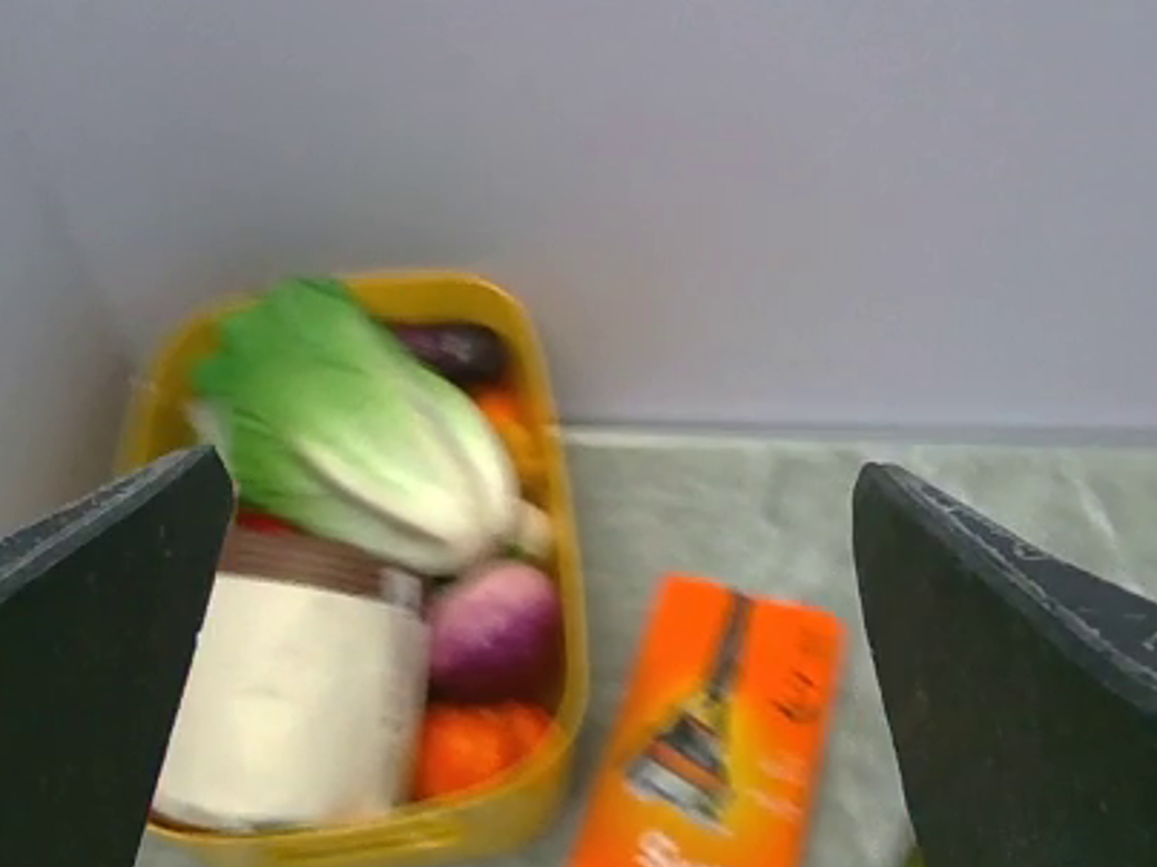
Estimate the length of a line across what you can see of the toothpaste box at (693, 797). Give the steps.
True size ≈ 10.1 cm
Edge pixels: (601, 772), (806, 828)
Size in pixels = √((806 − 601)² + (828 − 772)²) = 213 px
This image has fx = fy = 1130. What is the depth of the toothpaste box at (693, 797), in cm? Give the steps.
Distance = focal length × true size / size in pixels = 1130 × 10.1 / 213 = 53.6 cm
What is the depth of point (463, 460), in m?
0.544
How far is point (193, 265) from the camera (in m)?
0.645
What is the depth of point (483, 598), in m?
0.518
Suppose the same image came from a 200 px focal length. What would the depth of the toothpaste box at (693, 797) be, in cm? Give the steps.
Distance = focal length × true size / size in pixels = 200 × 10.1 / 213 = 9.5 cm
